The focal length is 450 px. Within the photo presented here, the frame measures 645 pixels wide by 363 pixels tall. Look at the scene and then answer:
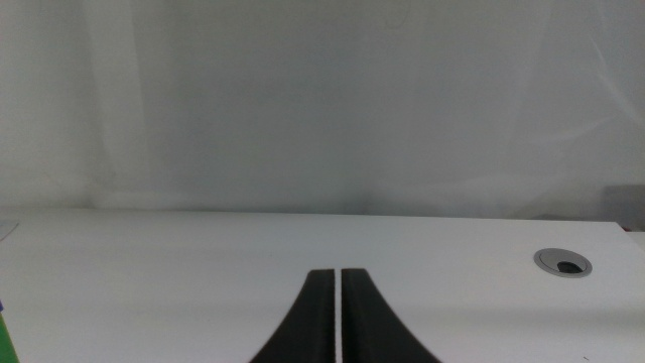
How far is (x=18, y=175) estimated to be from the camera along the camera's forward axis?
2.051 ft

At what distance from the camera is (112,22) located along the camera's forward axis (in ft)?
1.751

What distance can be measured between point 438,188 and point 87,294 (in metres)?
0.431

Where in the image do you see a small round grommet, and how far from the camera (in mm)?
[562,263], 489 mm

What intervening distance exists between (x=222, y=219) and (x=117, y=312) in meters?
0.197

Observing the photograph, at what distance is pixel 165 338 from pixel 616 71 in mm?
577

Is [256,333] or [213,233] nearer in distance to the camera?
[256,333]

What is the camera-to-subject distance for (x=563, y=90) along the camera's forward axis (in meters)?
0.554

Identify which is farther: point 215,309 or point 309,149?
point 309,149

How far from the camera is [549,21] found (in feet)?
1.706

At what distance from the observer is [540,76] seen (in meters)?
0.546

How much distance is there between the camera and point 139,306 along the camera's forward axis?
0.437m

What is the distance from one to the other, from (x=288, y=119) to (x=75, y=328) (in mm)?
319

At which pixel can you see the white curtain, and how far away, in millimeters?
(323,101), 557 millimeters

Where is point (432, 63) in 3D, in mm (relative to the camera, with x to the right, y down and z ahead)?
(138, -142, 537)

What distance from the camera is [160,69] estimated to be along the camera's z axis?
54.9cm

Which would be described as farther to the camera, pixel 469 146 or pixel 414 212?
pixel 414 212

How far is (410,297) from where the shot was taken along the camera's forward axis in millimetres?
438

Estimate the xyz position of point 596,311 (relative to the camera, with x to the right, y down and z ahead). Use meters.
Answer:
(0.256, 0.116, 0.417)
